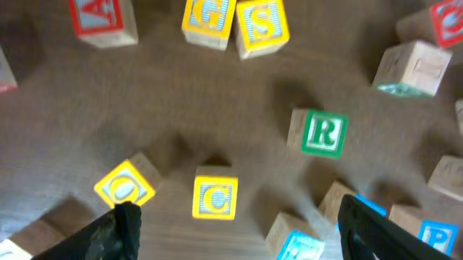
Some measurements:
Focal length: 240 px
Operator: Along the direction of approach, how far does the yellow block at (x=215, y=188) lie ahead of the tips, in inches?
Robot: 2.3 in
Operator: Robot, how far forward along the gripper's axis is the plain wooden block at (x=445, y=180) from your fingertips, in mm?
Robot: 84 mm
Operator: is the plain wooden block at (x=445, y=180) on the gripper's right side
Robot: Yes
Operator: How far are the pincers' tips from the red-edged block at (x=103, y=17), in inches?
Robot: 5.5 in
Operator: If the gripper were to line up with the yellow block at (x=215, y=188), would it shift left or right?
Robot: Left
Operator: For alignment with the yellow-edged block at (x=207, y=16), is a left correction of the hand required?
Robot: Yes
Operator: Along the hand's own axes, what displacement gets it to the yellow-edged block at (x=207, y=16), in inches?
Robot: Left 0.6 in, up 2.8 in, forward 3.7 in
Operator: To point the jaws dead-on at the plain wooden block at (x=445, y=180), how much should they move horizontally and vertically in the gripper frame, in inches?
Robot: Right 7.0 in, down 2.0 in
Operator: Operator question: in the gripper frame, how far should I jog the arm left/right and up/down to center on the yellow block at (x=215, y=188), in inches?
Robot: Left 0.4 in, down 1.4 in
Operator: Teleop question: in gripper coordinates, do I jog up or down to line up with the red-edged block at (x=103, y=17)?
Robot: Up
